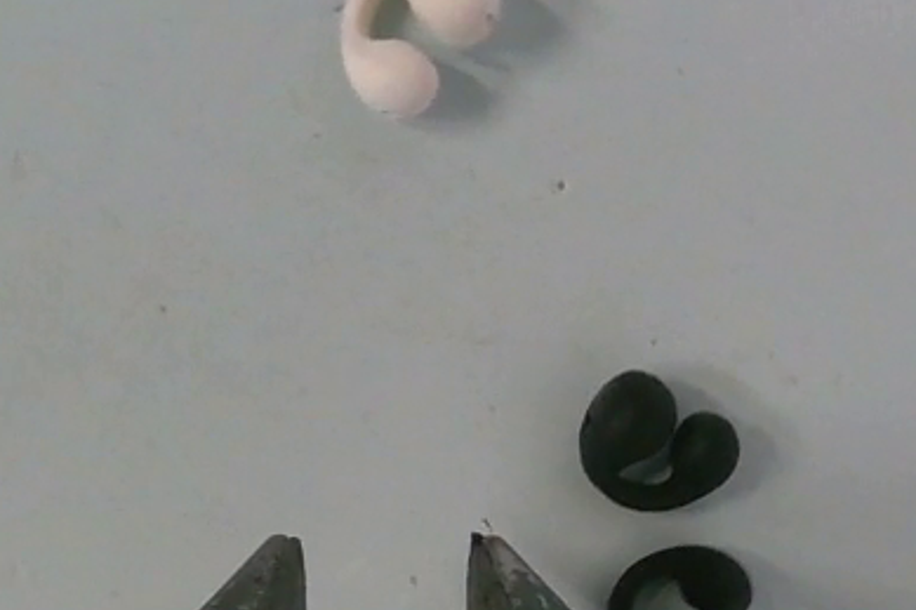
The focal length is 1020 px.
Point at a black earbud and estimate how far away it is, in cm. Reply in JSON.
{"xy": [632, 432], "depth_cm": 17.2}
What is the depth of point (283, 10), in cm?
17.1
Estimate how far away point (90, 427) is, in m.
0.176
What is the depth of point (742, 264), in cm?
17.9
